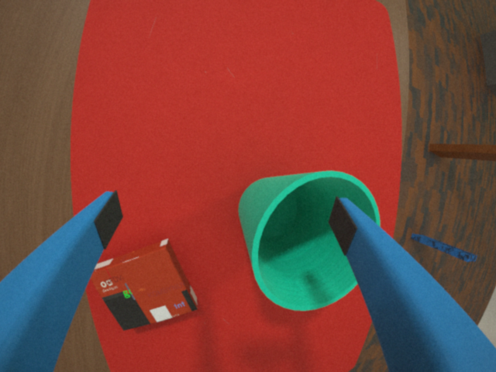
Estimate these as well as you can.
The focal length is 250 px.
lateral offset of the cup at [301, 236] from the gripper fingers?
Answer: right: 5.9 cm
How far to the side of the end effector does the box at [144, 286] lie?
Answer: left: 6.9 cm
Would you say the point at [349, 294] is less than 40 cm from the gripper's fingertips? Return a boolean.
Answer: true
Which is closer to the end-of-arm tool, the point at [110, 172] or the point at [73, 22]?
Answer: the point at [110, 172]
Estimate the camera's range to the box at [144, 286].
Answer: 18.2 cm
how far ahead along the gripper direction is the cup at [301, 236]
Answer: 7.7 cm
